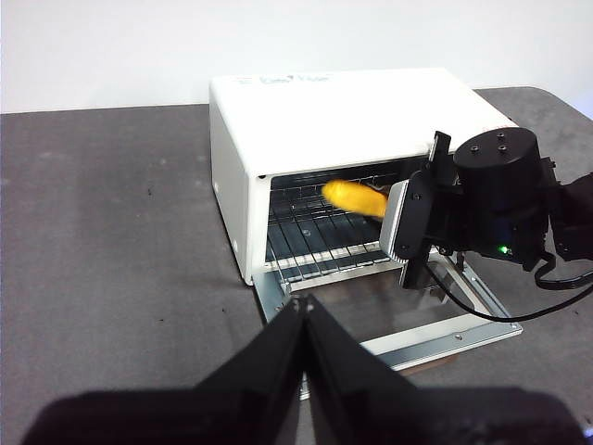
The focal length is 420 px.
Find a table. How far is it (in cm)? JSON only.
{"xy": [111, 233], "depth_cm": 59.0}
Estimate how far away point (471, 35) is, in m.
0.94
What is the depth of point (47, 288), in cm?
51.3
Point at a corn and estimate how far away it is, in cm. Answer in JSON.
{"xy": [354, 197], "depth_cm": 44.7}
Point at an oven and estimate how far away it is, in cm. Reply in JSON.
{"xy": [306, 121], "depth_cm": 47.8}
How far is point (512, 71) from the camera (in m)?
1.06
